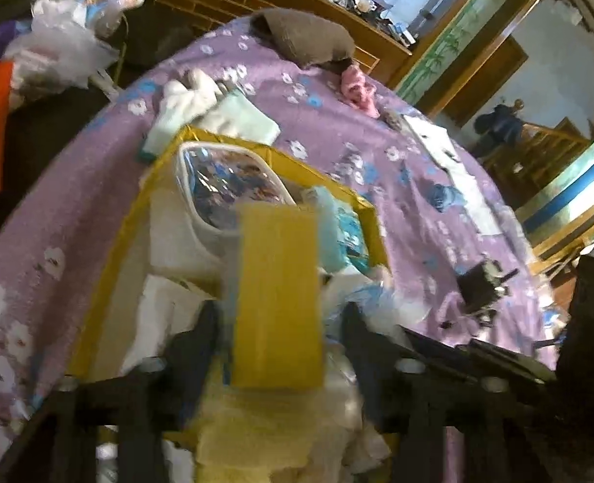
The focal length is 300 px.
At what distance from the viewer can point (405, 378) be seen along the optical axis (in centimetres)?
7.5

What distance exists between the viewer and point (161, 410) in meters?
0.067

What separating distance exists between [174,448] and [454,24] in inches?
60.82

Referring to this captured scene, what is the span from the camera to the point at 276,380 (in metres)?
0.104

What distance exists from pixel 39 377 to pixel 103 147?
0.529ft

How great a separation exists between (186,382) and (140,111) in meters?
0.224

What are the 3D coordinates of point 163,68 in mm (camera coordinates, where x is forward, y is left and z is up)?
(263, 142, 187)

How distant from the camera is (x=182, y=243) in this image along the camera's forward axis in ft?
0.497

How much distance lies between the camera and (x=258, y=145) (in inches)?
8.56

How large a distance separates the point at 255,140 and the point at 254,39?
0.967 ft

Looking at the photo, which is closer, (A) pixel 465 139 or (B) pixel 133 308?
(B) pixel 133 308

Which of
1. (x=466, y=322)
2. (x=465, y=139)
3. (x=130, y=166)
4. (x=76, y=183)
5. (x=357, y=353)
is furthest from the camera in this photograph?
(x=465, y=139)

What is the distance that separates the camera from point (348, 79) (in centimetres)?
48.7

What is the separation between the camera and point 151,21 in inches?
29.38

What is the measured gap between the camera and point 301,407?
0.355ft

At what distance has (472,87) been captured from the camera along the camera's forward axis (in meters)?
3.579

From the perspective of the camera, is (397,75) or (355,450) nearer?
(355,450)

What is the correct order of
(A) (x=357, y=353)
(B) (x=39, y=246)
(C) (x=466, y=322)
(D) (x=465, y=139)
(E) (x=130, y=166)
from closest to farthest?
(A) (x=357, y=353)
(B) (x=39, y=246)
(E) (x=130, y=166)
(C) (x=466, y=322)
(D) (x=465, y=139)

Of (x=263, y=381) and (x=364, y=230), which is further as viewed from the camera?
(x=364, y=230)

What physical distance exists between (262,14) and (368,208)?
1.344 ft

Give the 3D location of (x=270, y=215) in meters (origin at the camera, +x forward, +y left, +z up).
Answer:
(0.135, 0.012, 0.012)

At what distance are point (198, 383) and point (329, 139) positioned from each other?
13.81 inches

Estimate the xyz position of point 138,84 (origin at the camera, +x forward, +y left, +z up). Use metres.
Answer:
(0.229, 0.150, 0.150)
